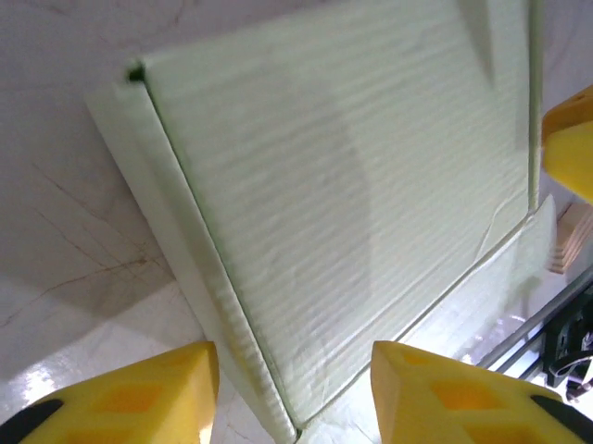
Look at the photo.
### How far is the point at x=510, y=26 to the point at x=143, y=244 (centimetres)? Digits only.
14.3

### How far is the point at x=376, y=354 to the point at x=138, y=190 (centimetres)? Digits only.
7.8

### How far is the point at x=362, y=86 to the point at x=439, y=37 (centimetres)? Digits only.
3.5

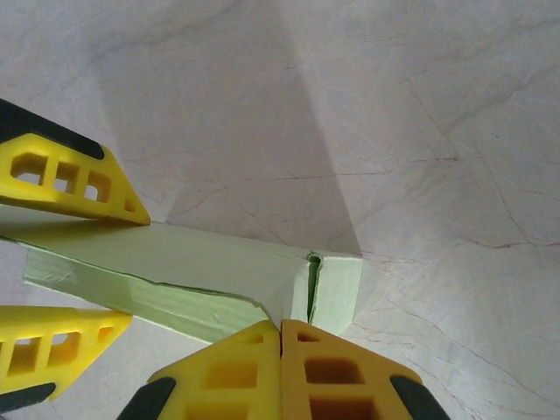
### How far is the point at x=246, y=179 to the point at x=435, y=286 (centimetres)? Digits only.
13.8

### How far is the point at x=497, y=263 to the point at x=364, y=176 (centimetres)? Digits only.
8.7

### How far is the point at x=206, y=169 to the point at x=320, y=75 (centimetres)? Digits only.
10.6

